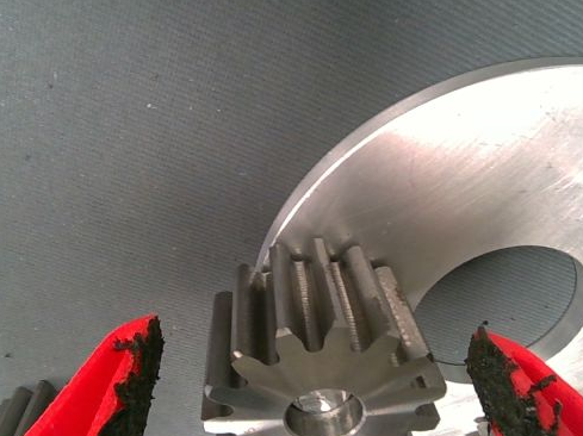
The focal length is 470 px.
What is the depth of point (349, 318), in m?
0.090
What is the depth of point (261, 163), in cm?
11.1
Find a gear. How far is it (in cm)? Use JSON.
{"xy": [323, 378], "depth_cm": 8.7}
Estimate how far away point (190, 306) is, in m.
0.133
